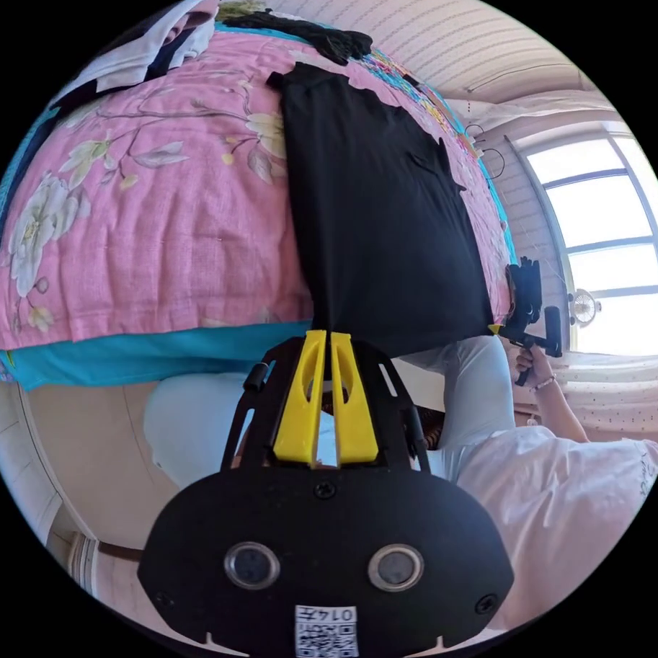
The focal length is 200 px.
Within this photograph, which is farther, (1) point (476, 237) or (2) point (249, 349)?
(1) point (476, 237)

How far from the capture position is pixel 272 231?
16.8 centimetres

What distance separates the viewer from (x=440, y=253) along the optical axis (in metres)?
0.300

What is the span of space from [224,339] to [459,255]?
420mm

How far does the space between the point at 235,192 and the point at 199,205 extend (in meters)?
0.035

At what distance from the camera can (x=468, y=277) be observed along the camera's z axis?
355 mm

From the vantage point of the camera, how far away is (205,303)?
5.77 inches

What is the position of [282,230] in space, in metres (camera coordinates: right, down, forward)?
(-0.043, -0.091, 0.173)

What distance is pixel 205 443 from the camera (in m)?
0.161

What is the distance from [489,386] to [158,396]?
60.9cm

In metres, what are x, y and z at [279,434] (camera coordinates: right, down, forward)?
(-0.018, 0.037, 0.065)

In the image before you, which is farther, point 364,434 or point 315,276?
point 315,276

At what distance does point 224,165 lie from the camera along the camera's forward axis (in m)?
0.139

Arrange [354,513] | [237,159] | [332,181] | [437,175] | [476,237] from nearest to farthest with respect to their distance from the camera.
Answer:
[354,513] < [237,159] < [332,181] < [437,175] < [476,237]

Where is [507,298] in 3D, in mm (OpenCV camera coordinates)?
(675, -120, 583)

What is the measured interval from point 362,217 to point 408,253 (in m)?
0.086

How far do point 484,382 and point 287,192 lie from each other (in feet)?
1.803

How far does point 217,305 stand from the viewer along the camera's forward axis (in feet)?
0.499

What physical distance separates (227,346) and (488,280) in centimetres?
63.3

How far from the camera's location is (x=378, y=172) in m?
0.236

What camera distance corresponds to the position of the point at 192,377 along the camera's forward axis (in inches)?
6.95

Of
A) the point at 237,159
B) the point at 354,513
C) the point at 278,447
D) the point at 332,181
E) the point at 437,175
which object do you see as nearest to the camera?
the point at 354,513

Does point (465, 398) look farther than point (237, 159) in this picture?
Yes
